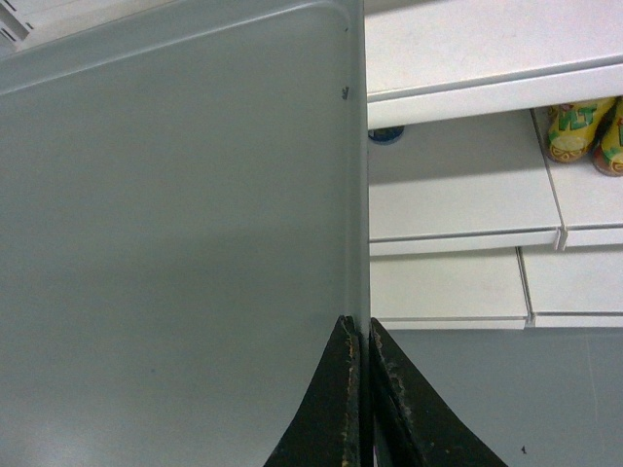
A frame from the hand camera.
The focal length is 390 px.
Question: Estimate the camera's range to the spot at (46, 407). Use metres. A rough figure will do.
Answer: The depth is 0.13 metres.

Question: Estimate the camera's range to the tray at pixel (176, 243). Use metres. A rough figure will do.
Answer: The depth is 0.14 metres.

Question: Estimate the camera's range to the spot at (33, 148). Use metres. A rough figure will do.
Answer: The depth is 0.20 metres.

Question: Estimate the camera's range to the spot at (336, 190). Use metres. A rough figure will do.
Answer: The depth is 0.13 metres.

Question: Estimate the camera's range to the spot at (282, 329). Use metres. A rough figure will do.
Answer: The depth is 0.11 metres.

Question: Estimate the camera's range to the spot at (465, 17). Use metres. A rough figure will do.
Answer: The depth is 0.41 metres.

